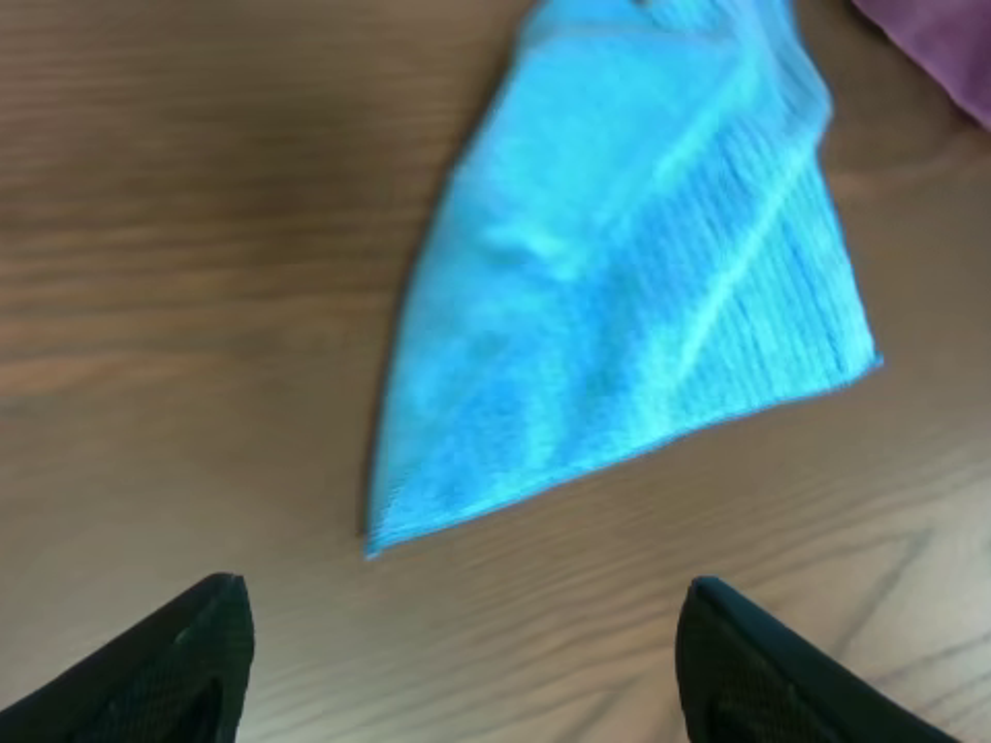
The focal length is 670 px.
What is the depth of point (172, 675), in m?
0.071
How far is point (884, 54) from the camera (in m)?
0.400
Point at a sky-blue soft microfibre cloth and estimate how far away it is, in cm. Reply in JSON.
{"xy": [634, 308], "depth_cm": 31.1}
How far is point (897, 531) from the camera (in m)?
0.347
